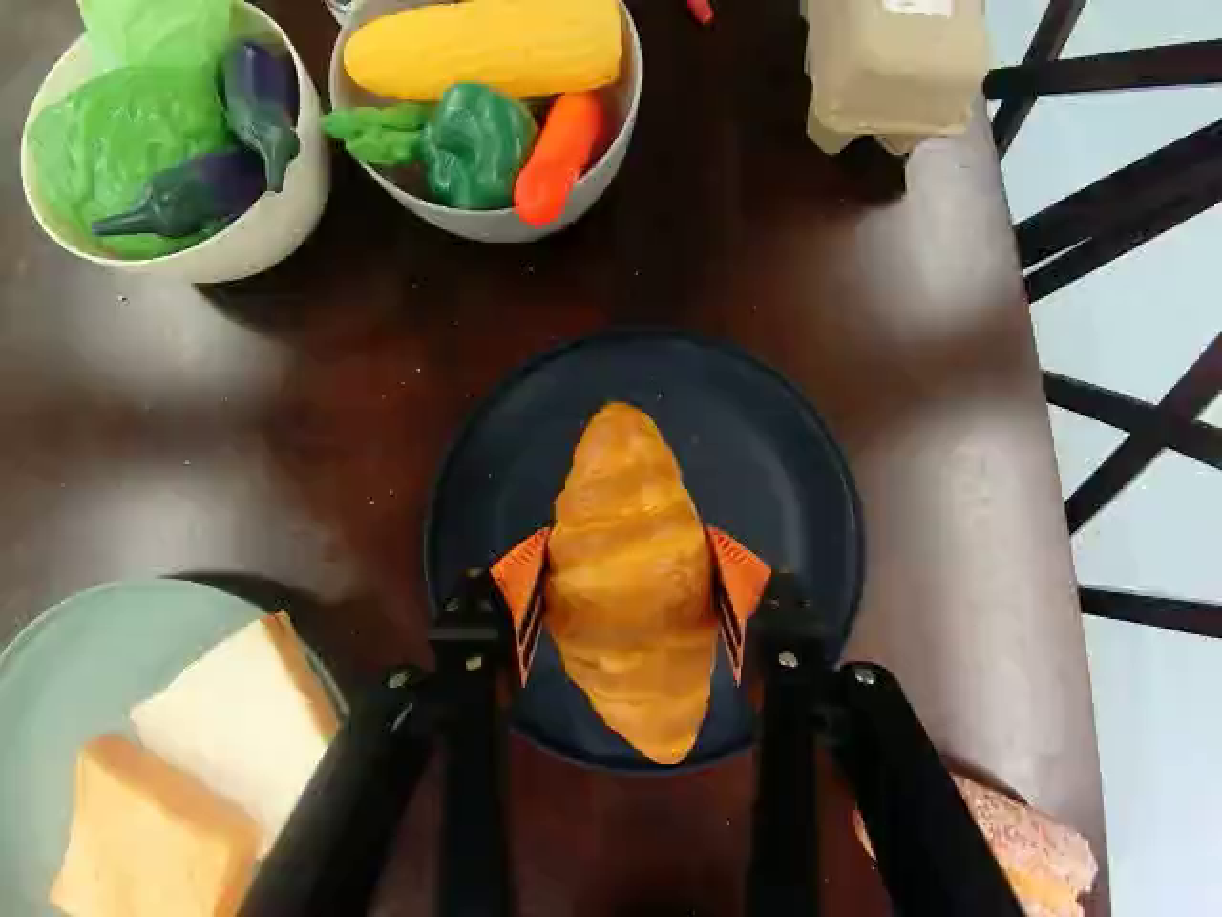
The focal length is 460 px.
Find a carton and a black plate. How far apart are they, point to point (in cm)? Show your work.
Carton: at (896, 79), depth: about 24.7 cm
Black plate: at (764, 459), depth: about 28.3 cm
Gap in the image plane: about 22.1 cm
Depth gap = 28.3 - 24.7 = 3.6 cm
Distance = sqrt(gap in the image plane^2 + depth gap^2) = sqrt(22.1^2 + 3.6^2) = 22.4 cm
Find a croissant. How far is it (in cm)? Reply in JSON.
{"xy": [631, 575], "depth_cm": 15.3}
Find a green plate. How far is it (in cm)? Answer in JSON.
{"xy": [115, 640], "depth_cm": 26.3}
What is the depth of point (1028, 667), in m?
0.280
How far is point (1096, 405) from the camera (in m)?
0.436
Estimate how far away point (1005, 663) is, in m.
0.280
